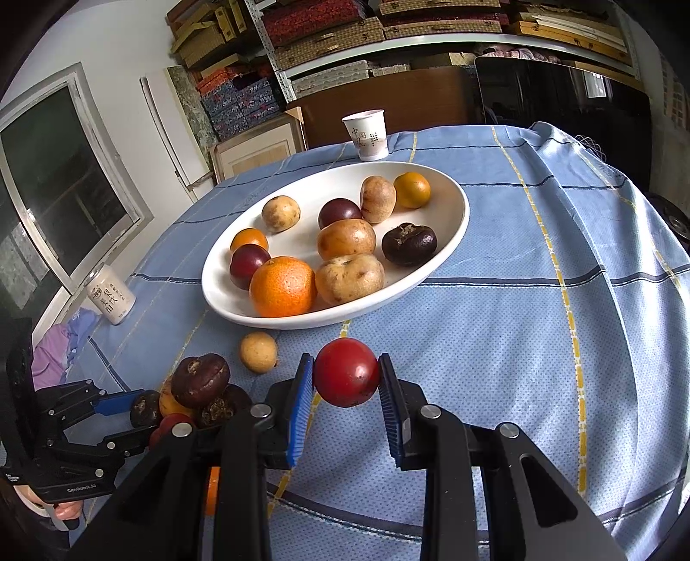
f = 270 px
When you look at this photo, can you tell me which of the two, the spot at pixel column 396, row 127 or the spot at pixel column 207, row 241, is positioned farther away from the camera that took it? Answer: the spot at pixel column 396, row 127
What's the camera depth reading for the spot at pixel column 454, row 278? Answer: around 19cm
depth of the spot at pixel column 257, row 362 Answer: around 16cm
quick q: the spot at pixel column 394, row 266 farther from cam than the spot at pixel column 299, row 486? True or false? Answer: true
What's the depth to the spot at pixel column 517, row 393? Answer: around 12cm
